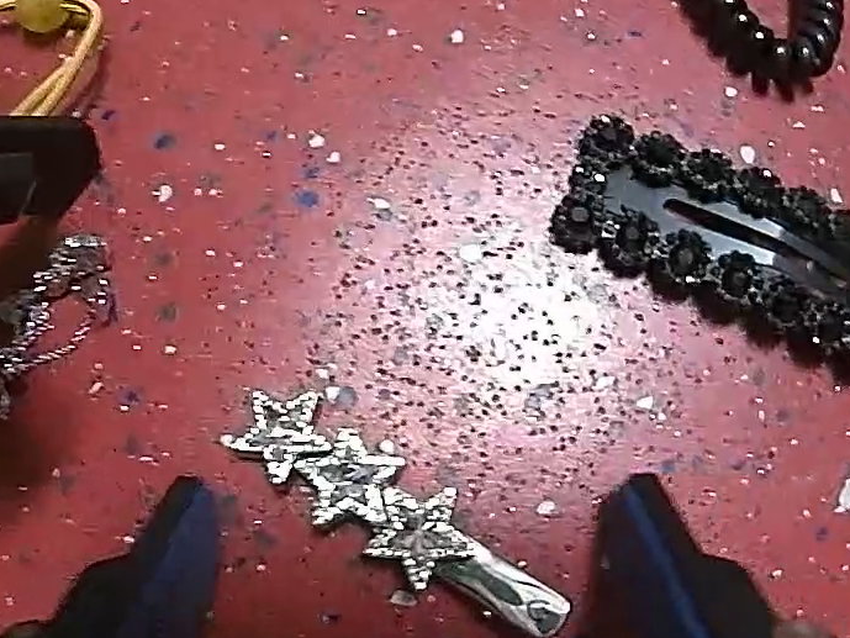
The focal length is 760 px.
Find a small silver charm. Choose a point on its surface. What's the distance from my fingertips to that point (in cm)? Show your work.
Where the fingertips would meet: pixel (417, 508), depth: about 12.9 cm
Small silver charm: pixel (346, 479), depth: about 12.3 cm
Ahead = object depth - fingertip depth = 12.3 - 12.9 = -0.6 cm
Right of the fingertips: about -1.2 cm
Down from the fingertips: about -0.7 cm
Straight-line distance = sqrt(ahead^2 + right^2 + down^2) = sqrt((-0.6)^2 + (-1.2)^2 + (-0.7)^2) = 1.5 cm
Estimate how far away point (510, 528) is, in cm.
12.3
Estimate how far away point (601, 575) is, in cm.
12.1
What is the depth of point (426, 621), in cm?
12.0
